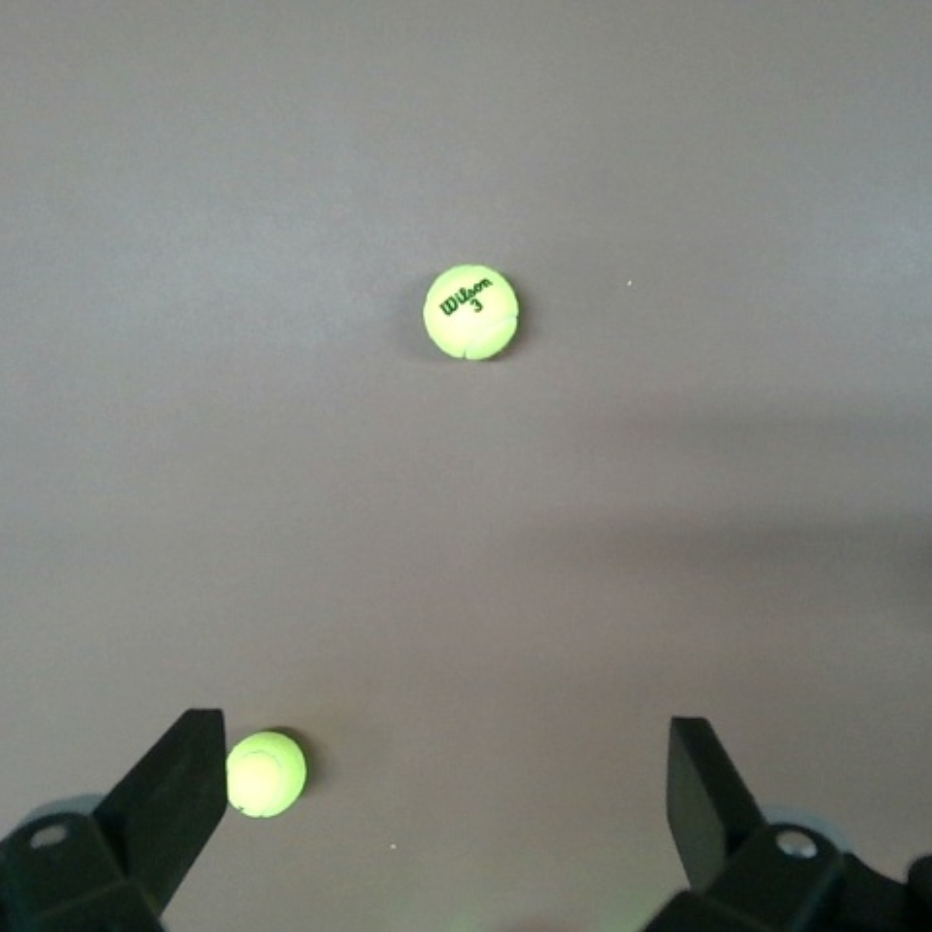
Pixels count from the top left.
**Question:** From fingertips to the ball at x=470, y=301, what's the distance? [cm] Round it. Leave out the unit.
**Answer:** 40

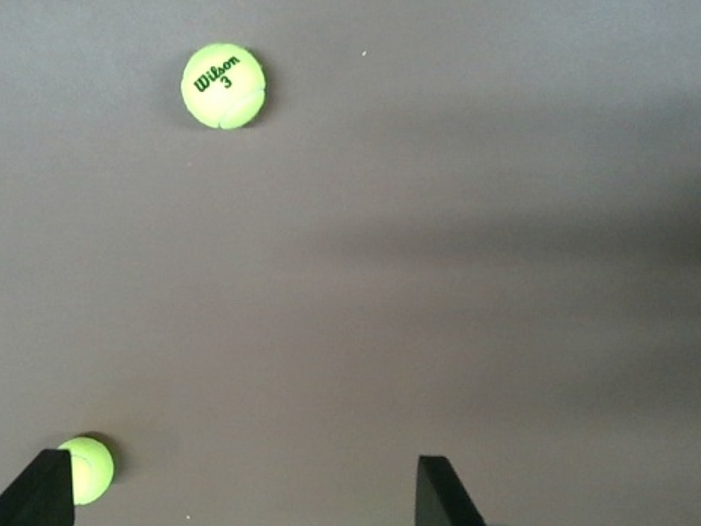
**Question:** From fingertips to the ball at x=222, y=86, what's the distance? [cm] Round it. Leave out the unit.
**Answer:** 36

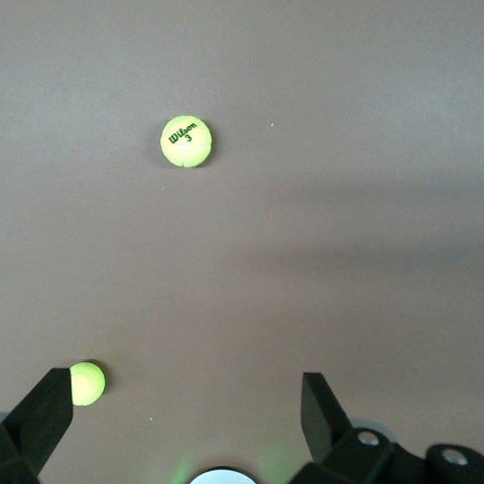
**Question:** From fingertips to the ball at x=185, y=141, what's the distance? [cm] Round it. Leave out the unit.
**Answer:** 39

